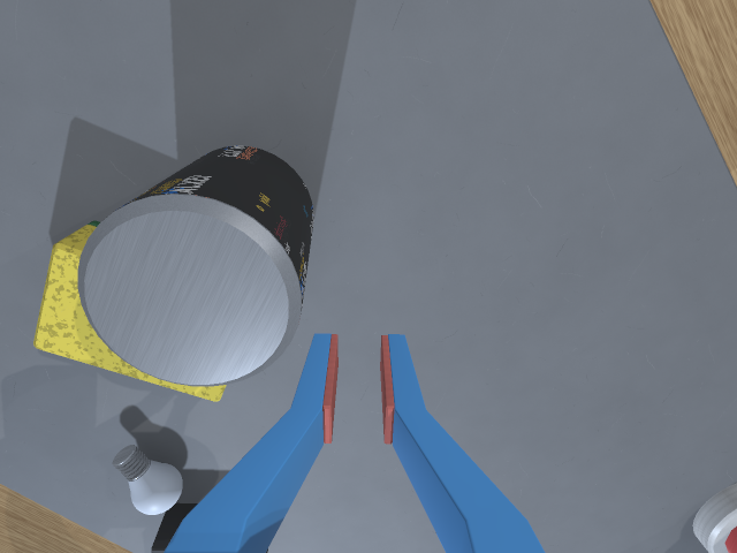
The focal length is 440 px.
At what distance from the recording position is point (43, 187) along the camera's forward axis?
23.3 cm

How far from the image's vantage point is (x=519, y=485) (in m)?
0.357

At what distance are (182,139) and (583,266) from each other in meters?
0.247

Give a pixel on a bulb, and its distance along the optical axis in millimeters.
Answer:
[149,480], 293 millimeters

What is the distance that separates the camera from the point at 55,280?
214mm

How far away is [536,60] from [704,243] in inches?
6.42

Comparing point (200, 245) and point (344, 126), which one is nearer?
point (200, 245)

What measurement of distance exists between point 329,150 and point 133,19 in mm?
108

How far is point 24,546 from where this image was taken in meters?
1.262

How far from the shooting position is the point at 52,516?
1.220 m

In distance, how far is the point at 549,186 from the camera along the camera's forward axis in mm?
252

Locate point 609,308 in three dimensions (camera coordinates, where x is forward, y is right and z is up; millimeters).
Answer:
(291, 161, -21)

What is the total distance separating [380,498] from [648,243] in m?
0.271

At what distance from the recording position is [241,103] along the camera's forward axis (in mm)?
222

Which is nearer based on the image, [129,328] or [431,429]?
[431,429]

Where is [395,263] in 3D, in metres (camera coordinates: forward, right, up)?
(0.266, 0.016, 0.008)

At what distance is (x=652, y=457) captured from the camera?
1.164 feet

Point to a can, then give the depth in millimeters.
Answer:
(203,270), 142 millimeters

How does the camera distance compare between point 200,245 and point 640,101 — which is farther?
point 640,101
